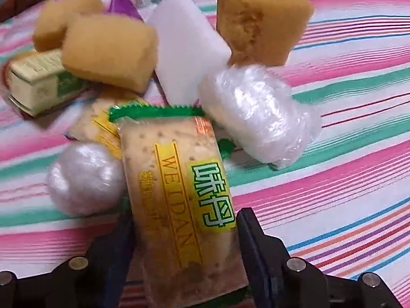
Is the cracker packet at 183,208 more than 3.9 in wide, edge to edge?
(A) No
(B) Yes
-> A
